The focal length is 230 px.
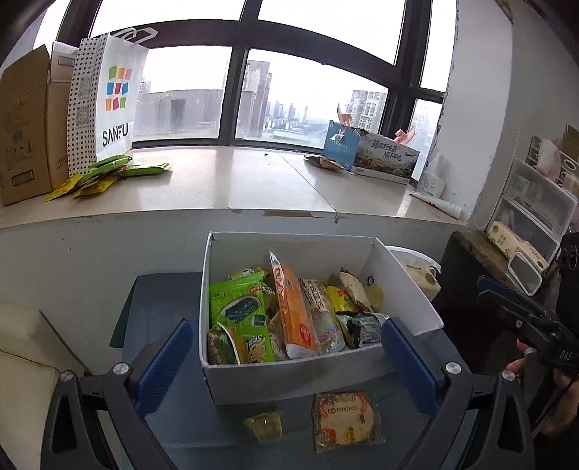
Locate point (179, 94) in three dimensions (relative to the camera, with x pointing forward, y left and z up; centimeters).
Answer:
(66.7, 40.5, 53.3)

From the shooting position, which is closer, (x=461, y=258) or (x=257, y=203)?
(x=257, y=203)

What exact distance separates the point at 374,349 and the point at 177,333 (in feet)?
0.612

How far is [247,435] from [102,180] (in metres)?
0.526

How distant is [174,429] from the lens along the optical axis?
0.168 metres

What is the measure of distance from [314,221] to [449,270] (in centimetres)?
66.4

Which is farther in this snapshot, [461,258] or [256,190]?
[461,258]

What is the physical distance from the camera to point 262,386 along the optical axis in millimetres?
190

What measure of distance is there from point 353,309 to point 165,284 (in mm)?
328

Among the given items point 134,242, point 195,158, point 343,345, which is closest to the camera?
point 343,345

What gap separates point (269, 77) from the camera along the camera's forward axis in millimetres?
731

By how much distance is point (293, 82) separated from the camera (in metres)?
0.766

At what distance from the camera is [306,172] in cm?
64.3

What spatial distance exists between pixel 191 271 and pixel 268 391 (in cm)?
27.3

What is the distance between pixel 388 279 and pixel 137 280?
450 mm

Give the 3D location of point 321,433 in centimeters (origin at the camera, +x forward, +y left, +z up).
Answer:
(19.3, -3.9, -23.2)

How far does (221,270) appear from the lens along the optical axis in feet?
1.141

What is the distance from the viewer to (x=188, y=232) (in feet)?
1.173

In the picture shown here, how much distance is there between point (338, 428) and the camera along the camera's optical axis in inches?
7.70

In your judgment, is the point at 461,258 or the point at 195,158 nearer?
the point at 195,158

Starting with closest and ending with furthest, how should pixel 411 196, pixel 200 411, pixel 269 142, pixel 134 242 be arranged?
pixel 200 411, pixel 134 242, pixel 411 196, pixel 269 142

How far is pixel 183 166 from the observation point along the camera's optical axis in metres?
0.523

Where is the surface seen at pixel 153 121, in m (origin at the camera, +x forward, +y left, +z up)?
(0.684, 0.514, 0.446)
